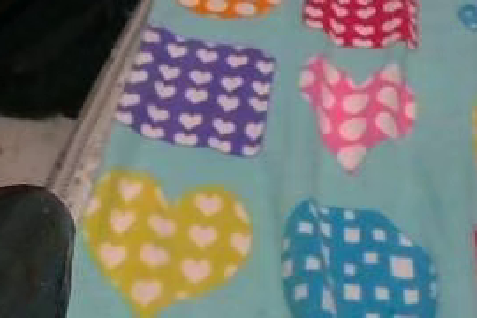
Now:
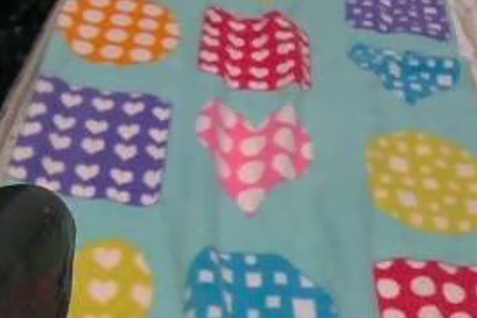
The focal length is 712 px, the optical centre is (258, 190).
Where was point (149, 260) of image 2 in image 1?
[248, 210]
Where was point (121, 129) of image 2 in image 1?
[224, 81]
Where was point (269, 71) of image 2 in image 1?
[374, 29]
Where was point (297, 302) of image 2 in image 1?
[395, 260]
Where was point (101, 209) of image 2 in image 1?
[203, 157]
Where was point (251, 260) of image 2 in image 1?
[350, 216]
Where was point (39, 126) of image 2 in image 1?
[146, 74]
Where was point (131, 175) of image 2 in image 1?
[233, 126]
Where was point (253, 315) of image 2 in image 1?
[350, 269]
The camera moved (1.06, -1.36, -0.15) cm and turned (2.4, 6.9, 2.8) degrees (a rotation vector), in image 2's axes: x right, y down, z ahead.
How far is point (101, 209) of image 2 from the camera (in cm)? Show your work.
In image 1: (203, 157)
Lens distortion: small
Corrected for the turn = (203, 157) rotated by (-2.4, -6.9, -2.8) degrees = (115, 191)
Shift in y = 191 - 209 = -18 px
Pixels from centre = 191 - 190 = 1 px
Depth = (focal length · move down - pixels from centre · move ahead) / shift = (712 · (-1.36) - 1 · (-0.15)) / (-18) = (-968.32 - (-0.15)) / (-18) = -968.17 / (-18) = 53.8 cm
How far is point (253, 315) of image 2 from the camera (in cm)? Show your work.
In image 1: (350, 269)
Lens distortion: small
Corrected for the turn = (350, 269) rotated by (-2.4, -6.9, -2.8) degrees = (268, 296)
Shift in y = 296 - 315 = -19 px
Pixels from centre = 296 - 190 = 106 px
Depth = (focal length · move down - pixels from centre · move ahead) / shift = (712 · (-1.36) - 106 · (-0.15)) / (-19) = (-968.32 - (-15.9)) / (-19) = -952.42 / (-19) = 50.1 cm
